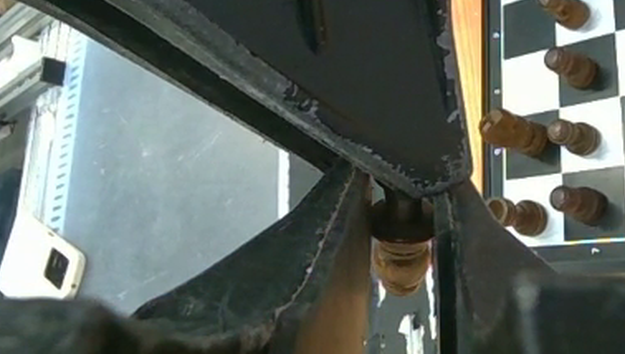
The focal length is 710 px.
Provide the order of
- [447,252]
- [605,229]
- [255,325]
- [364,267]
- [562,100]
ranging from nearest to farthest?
1. [255,325]
2. [447,252]
3. [364,267]
4. [605,229]
5. [562,100]

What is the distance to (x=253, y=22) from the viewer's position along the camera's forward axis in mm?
104

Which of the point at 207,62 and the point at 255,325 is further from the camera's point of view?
the point at 207,62

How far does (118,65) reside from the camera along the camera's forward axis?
0.73 m

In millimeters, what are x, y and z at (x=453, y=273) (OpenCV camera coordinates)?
(18, 12, 89)

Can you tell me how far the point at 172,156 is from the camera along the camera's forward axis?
620mm

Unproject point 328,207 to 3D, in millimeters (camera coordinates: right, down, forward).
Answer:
(3, 5, 116)

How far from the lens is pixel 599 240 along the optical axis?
302mm

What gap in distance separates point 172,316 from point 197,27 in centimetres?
4.1

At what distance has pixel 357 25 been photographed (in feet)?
0.36

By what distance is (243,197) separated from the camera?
1.749 feet

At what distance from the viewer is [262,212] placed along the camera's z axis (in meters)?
0.52

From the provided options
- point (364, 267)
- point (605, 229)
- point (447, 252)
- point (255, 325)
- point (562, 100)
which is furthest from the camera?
point (562, 100)

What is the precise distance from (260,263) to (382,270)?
6.3 cm

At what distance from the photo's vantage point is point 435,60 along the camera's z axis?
11.7 cm

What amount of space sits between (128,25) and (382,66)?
0.05m

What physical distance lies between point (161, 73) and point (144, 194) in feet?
1.69

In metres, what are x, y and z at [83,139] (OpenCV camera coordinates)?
(-0.225, -0.040, 0.756)

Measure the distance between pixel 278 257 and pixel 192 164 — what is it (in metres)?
0.51

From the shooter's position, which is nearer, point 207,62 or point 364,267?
point 207,62

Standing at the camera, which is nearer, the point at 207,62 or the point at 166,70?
the point at 207,62

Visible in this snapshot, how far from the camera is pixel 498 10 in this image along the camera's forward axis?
1.190ft

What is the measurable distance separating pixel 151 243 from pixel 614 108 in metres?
0.42
